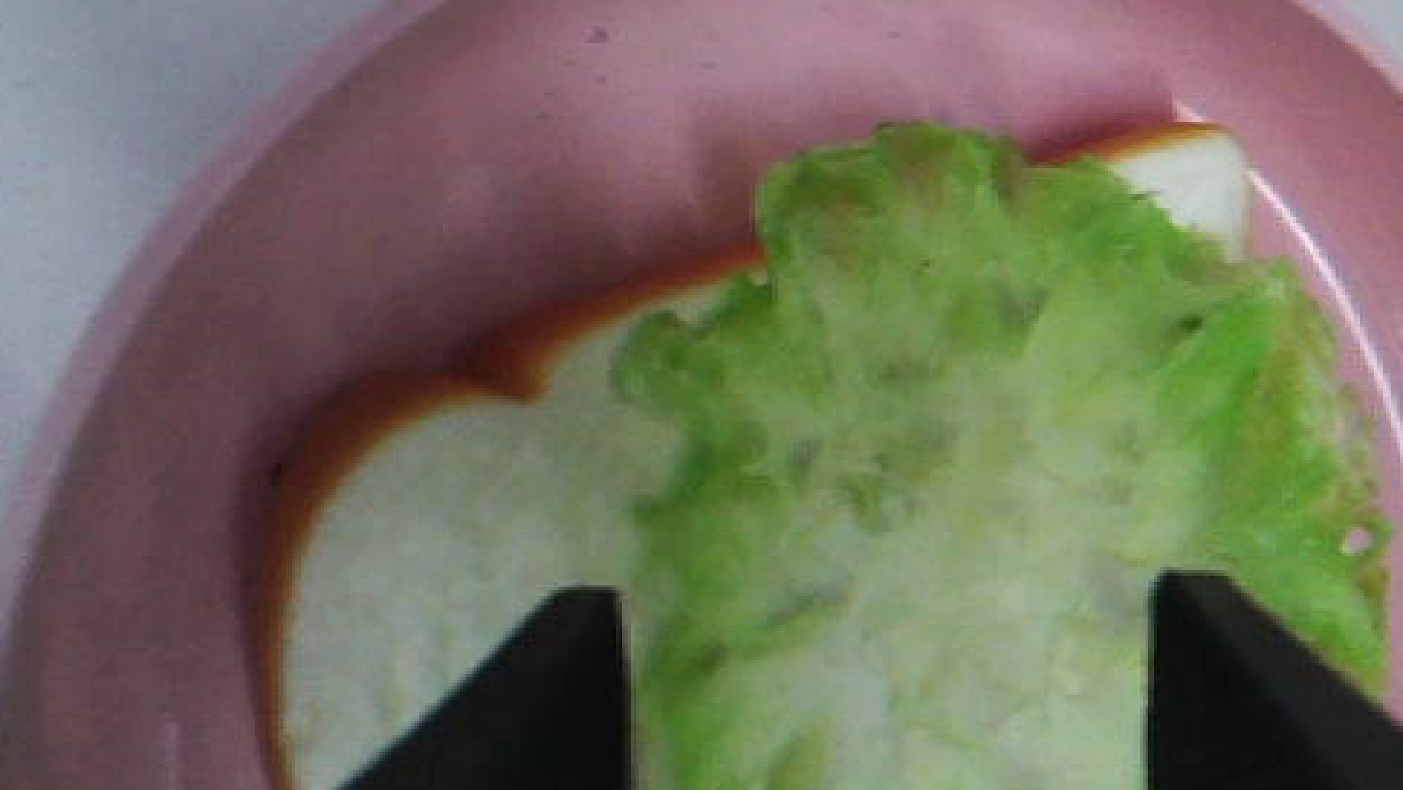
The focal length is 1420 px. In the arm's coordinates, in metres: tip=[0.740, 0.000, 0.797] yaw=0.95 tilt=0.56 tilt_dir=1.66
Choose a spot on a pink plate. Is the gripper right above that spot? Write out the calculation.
Pink plate: at (551, 125)
Going straight down, the gripper lands at: (718, 592)
Error right in the image ≈ -0.014 m
Error up in the image ≈ 0.052 m
Image right, in the arm's axes = (cos(yaw), sin(yaw)) = (cos(0.95), sin(0.95)) = (0.582, 0.813)
Image up, in the arm's axes = (-sin(yaw), cos(yaw)) = (-0.813, 0.582)
Move = error right * image right + error up * image up = -0.014 * (0.582, 0.813) + 0.052 * (-0.813, 0.582) = (-0.050, 0.019) m
New position = tip + move = (0.740, 0.000) + (-0.050, 0.019) = (0.690, 0.019) m
Length of the move = sqrt((-0.050)^2 + 0.019^2) = 0.053 m
Lined up (within 0.02 m)? 0.053 >= 0.02, so no
